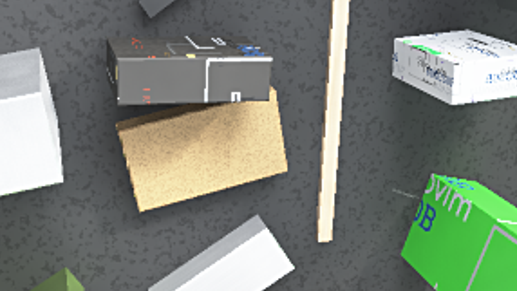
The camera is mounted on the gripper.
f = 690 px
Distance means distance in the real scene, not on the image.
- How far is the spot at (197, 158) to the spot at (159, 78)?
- 0.066 m.
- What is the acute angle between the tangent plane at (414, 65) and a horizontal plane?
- 90°.
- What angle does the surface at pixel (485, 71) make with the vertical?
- 89°.
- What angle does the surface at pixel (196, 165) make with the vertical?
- 90°.
